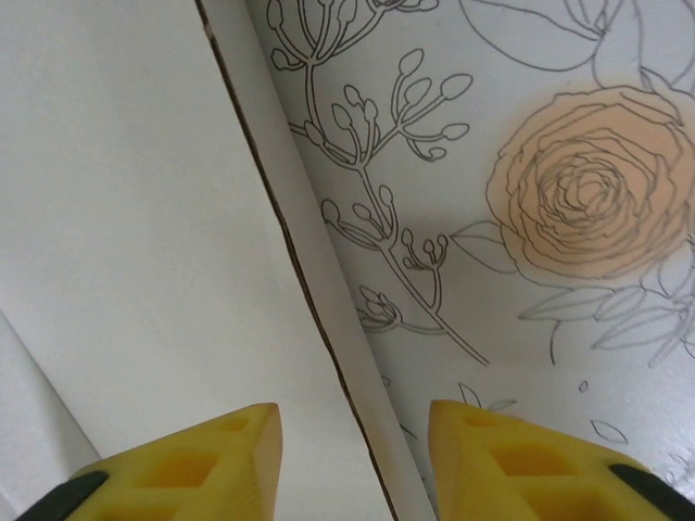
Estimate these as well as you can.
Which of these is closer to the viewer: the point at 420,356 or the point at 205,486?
It looks like the point at 205,486 is nearer.

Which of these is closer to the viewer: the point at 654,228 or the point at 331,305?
It looks like the point at 654,228 is nearer.

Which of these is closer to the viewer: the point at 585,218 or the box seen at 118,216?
It looks like the point at 585,218 is nearer.

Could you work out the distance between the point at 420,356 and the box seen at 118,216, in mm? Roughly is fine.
My estimate is 86 mm.

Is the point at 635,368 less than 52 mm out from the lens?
no

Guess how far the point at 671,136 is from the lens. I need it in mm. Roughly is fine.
Roughly 75 mm from the viewpoint.

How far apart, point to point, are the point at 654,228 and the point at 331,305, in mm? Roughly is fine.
Looks like 70 mm.

